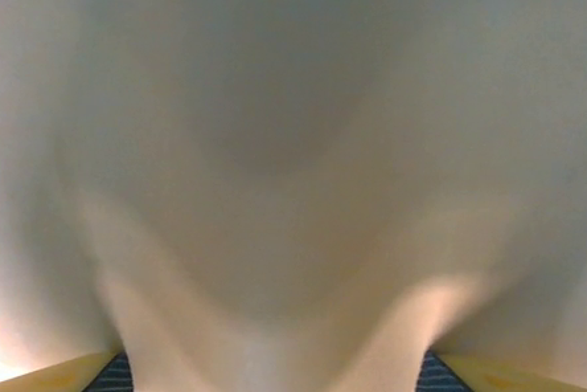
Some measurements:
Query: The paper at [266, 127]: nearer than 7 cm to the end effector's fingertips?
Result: Yes.
